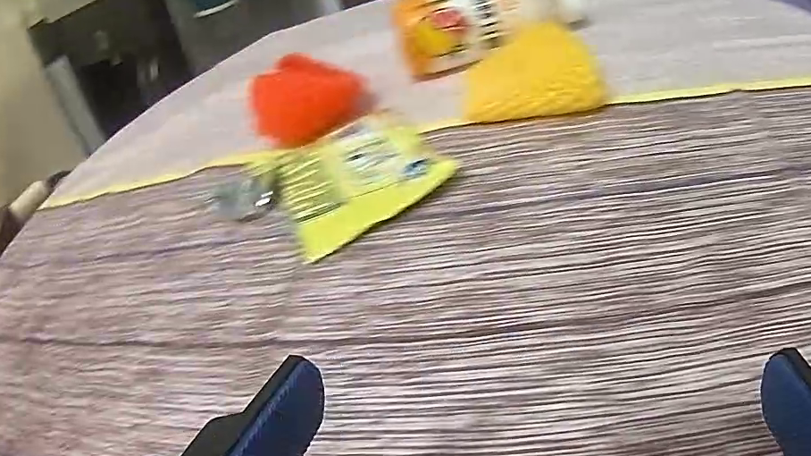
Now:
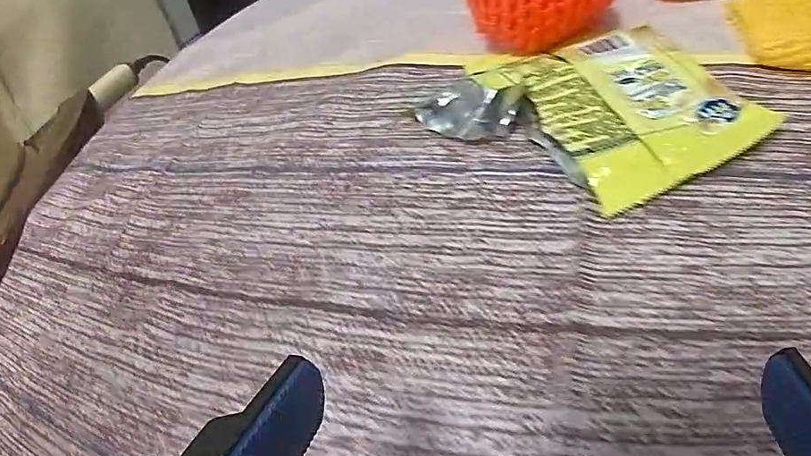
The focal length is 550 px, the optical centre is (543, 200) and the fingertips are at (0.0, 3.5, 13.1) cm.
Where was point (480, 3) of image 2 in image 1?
[256, 111]
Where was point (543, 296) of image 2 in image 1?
[257, 323]
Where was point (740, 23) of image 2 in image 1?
[467, 89]
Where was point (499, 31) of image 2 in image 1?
[268, 132]
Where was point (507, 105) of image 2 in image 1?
[263, 190]
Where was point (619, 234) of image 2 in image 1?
[317, 275]
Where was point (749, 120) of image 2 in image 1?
[437, 172]
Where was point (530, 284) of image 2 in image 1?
[253, 316]
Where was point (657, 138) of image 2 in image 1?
[364, 199]
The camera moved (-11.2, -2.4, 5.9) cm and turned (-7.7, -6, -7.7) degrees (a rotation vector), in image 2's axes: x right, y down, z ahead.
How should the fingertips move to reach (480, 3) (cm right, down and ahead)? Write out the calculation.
Same point in image 1: (256, 111)
Lens distortion: too large to triangulate
Depth: about 27.7 cm
Right of the camera: about -3.3 cm
Down from the camera: about -10.5 cm
From the fingertips = (right, down, depth) - fingertips = (-3.3, -10.5, 27.7) - (0.0, 3.5, 13.1) = (-3.3, -14.0, 14.6) cm
Between the fingers? no
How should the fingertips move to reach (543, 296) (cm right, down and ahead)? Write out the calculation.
Same point in image 1: (257, 323)
Lens distortion: too large to triangulate
Depth: about 18.5 cm
Right of the camera = (x - centre x) * depth / focal length = (543 - 543) * 18.5 / 550 = 0.0 cm
Down from the camera = (y - centre y) * depth / focal length = (296 - 200) * 18.5 / 550 = 3.2 cm
From the fingertips = (right, down, depth) - fingertips = (0.0, 3.2, 18.5) - (0.0, 3.5, 13.1) = (0.0, -0.3, 5.4) cm
Between the fingers? no
